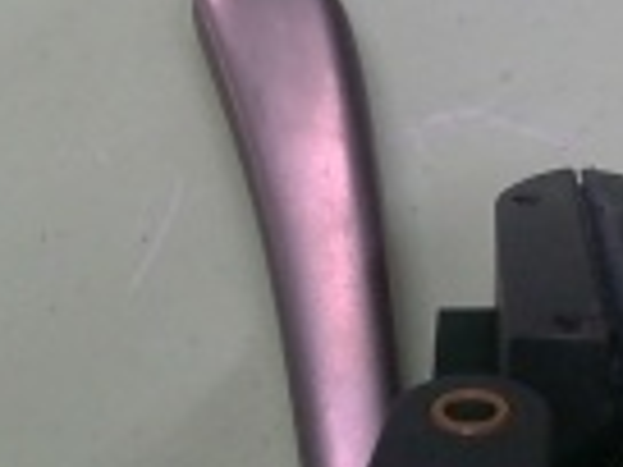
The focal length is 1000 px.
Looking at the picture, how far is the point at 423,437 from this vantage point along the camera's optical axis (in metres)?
0.07

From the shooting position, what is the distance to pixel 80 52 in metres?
0.13

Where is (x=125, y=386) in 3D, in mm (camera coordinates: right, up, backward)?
(-20, -17, -116)

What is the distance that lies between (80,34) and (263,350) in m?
0.05

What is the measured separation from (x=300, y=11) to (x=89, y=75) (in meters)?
0.03

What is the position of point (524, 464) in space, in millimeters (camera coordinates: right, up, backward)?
(14, -15, -65)

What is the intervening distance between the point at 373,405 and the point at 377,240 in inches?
0.78

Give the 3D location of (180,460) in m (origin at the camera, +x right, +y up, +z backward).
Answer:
(-0.014, -0.025, -0.112)

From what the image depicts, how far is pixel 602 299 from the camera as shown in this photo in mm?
80

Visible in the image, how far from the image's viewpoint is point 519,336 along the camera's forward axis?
7.6 centimetres

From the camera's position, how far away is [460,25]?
13.0cm

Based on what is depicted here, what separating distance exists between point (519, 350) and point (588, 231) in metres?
0.02

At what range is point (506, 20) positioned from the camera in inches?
5.10

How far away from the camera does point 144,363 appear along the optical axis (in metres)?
0.12

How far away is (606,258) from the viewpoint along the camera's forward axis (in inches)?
3.34

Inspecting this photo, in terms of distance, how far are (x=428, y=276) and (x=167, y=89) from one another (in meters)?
0.04

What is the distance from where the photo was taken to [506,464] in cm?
6.6

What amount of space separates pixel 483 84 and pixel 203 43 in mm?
36
